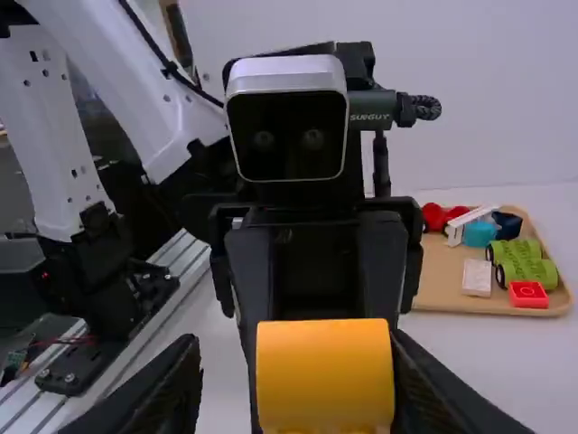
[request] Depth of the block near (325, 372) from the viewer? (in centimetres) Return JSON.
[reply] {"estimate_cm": 7.9}
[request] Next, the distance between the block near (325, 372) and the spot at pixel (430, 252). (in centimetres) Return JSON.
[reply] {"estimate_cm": 50.4}
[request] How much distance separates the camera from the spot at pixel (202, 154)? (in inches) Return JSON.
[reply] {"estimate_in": 9.7}
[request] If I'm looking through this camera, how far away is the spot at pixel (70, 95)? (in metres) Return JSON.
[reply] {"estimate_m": 0.335}
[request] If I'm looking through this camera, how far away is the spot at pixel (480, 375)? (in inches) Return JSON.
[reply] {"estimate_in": 13.6}
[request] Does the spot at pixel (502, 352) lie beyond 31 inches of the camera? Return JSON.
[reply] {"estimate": false}
